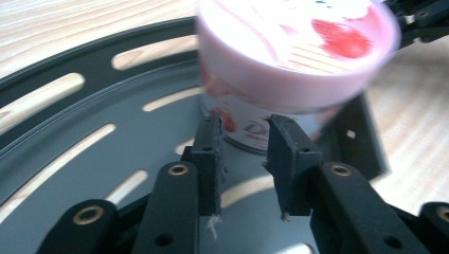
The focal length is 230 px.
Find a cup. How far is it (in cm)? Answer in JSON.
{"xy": [295, 48], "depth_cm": 9.4}
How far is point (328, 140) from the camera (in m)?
0.154
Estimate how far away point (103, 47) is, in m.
0.138
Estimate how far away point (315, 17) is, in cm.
10.7
